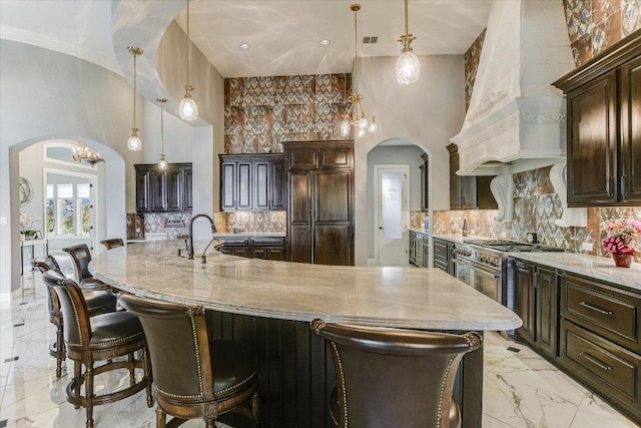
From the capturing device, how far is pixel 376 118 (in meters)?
5.93

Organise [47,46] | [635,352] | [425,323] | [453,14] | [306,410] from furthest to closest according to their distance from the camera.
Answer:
1. [47,46]
2. [453,14]
3. [635,352]
4. [306,410]
5. [425,323]

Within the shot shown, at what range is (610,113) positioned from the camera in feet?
8.74

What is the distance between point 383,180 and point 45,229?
8565mm

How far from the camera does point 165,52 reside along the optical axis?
436cm

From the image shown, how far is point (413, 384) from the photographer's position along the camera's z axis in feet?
3.48

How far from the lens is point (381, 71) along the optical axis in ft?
19.5

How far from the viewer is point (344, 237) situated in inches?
239

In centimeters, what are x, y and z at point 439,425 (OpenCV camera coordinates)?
(39, 69, 110)

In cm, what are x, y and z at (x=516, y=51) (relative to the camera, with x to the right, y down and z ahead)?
(208, -172, 356)

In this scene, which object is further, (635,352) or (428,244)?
(428,244)

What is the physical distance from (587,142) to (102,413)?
4.41m

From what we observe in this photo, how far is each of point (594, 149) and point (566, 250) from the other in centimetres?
122

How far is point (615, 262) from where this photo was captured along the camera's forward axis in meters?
2.68

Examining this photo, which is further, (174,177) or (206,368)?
(174,177)

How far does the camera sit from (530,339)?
335 centimetres

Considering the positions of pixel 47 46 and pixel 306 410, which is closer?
pixel 306 410

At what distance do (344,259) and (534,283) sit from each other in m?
3.29

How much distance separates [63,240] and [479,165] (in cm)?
1298

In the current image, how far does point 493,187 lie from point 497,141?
119 centimetres

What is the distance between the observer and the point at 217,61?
6059mm

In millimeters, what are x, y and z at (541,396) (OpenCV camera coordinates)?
(1701, 1404, 2590)

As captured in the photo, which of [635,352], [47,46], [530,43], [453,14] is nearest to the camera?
[635,352]
